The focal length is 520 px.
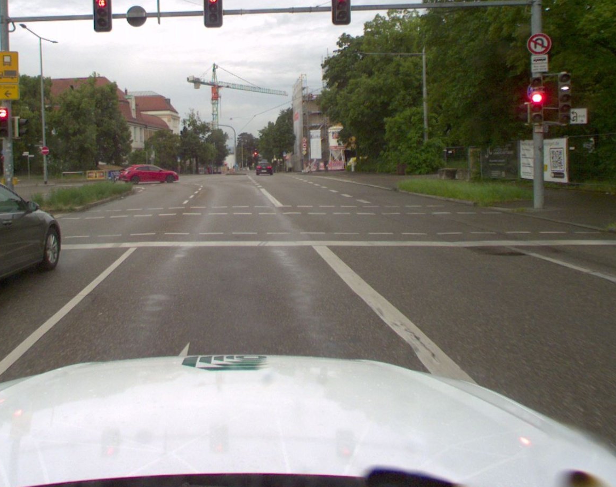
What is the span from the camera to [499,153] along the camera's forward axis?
27.1 m

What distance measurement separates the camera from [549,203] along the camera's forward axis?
16.8m

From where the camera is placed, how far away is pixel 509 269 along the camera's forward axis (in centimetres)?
768

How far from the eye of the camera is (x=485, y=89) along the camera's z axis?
89.3ft

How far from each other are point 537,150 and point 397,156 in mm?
18824

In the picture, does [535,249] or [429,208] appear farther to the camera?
[429,208]

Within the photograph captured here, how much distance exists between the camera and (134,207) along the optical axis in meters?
17.0

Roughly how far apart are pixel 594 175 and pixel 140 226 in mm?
19390

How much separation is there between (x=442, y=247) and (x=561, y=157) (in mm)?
15473

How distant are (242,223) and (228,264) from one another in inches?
186

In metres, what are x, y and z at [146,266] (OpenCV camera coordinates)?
(-2.33, 0.34, 7.24)

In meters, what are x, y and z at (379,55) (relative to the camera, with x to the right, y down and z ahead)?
(6.07, -16.35, 45.26)

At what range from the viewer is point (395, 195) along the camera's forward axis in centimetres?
2216

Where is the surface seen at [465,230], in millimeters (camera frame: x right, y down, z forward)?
(3110, -342, 11427)

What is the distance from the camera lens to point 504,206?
16876mm

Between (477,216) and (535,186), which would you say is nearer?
(477,216)

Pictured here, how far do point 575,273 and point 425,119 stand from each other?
118 ft

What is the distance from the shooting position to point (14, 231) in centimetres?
572

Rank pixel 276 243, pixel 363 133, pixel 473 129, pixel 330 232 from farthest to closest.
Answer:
pixel 363 133 > pixel 473 129 > pixel 330 232 > pixel 276 243

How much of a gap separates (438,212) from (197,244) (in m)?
8.30

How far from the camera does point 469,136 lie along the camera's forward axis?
29.2 metres

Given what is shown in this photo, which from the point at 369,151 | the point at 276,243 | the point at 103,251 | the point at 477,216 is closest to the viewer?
the point at 103,251

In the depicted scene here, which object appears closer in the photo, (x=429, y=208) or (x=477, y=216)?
(x=477, y=216)
